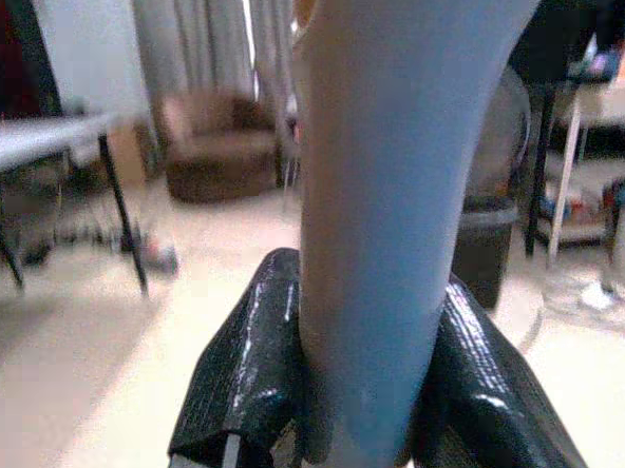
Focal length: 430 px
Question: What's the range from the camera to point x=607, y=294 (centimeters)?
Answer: about 127.3 centimeters

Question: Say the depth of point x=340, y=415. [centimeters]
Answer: about 6.3 centimeters

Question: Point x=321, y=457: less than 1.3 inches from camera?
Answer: no

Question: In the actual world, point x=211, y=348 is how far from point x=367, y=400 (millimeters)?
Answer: about 32 millimeters

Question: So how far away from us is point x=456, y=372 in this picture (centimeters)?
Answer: about 6.1 centimeters

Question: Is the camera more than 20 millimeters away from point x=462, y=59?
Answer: yes

